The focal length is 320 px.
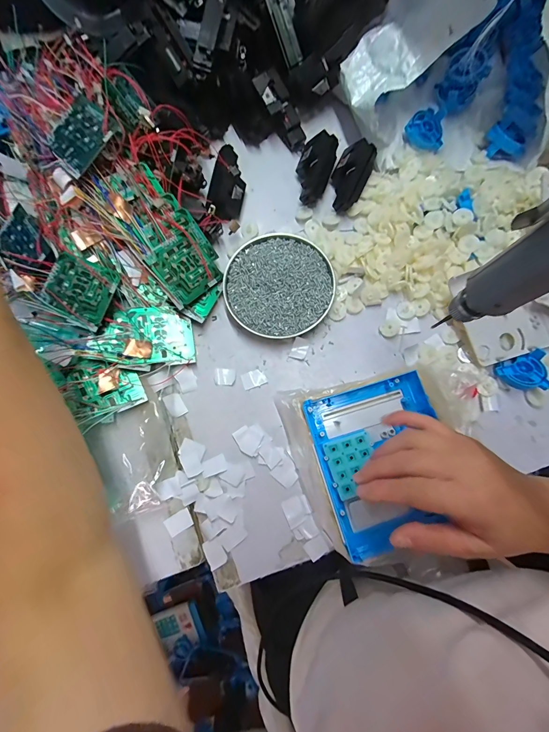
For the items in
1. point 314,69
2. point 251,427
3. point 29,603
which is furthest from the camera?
point 314,69

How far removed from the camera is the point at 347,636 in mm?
264

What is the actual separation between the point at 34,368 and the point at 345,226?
1.294 feet

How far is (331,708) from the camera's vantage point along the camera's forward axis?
19.6 centimetres

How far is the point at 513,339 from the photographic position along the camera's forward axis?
39.0 cm

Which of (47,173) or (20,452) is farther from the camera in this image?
(47,173)

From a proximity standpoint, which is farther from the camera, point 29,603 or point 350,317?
point 350,317

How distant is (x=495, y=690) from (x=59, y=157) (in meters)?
0.582

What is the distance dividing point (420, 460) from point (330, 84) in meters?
0.492

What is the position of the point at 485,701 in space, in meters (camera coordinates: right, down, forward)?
(0.124, 0.197, 0.190)

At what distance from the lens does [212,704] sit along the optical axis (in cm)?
77.5

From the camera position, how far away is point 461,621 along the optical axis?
0.782ft

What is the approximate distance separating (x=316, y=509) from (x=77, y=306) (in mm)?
353

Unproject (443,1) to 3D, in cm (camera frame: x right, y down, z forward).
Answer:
(19.8, -42.6, 37.8)

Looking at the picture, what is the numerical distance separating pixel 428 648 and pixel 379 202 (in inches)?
18.39

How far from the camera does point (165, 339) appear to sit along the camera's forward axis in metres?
0.392

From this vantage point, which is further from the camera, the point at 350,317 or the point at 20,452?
the point at 350,317

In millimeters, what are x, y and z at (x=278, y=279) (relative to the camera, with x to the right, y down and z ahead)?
(6, -108, 400)

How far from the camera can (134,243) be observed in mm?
365

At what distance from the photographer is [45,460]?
0.693 ft

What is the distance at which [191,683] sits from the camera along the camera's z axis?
2.507 ft

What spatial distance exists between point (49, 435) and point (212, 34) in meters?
0.486

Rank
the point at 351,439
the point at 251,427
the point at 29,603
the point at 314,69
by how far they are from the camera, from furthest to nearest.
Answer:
1. the point at 314,69
2. the point at 251,427
3. the point at 351,439
4. the point at 29,603
